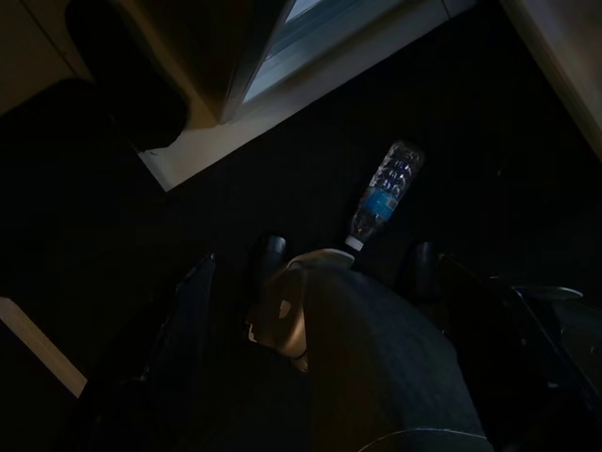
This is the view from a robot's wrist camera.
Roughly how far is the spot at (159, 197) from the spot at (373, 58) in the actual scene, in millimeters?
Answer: Roughly 428 mm in a straight line.
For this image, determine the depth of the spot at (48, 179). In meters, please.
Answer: 0.555 m.
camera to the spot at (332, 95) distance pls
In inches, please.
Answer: That's 25.0 in.
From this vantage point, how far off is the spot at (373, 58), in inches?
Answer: It's 25.7 in away.
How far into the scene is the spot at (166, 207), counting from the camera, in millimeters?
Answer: 599 mm from the camera.
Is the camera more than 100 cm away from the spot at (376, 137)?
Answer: nope
